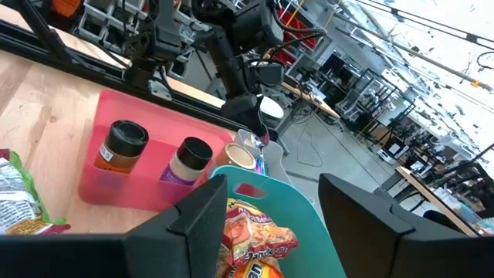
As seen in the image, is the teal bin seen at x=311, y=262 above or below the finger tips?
Below.

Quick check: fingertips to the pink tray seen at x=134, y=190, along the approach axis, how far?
18.3 centimeters.

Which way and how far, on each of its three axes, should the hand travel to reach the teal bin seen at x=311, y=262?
Right 7.8 centimeters, down 22.7 centimeters, forward 17.0 centimeters.

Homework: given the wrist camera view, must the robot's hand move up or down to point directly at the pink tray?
Down.

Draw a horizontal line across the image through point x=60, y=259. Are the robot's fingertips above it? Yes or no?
Yes.

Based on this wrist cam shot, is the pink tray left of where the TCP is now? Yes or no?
Yes.

